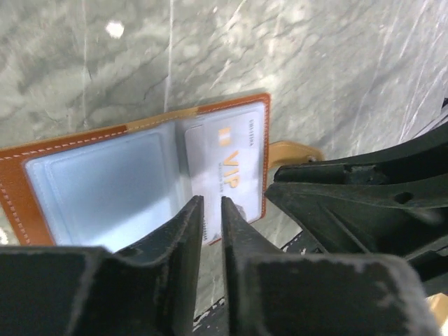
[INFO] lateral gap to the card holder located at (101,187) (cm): left: 6.0
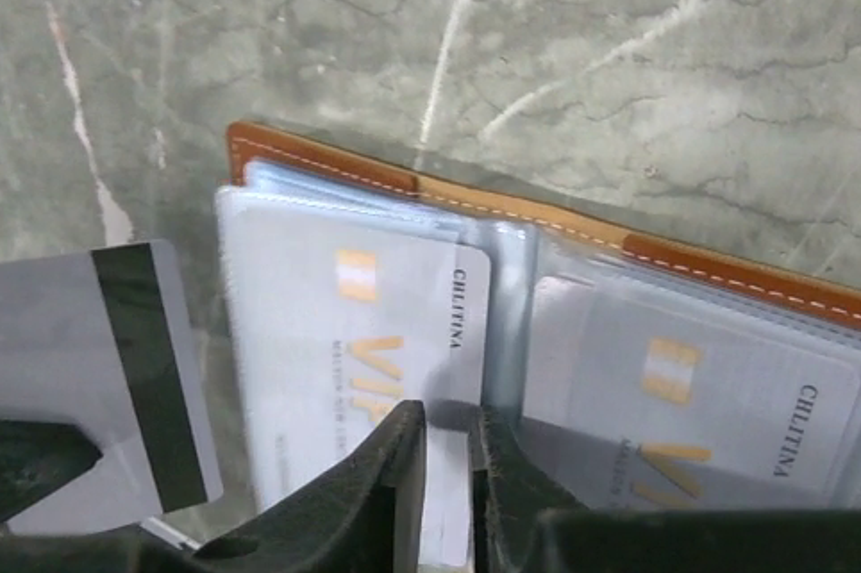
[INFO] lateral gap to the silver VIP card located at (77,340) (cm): left: 9.1
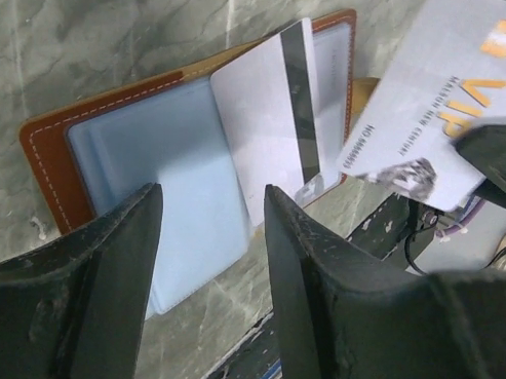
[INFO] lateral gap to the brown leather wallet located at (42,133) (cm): left: 5.8
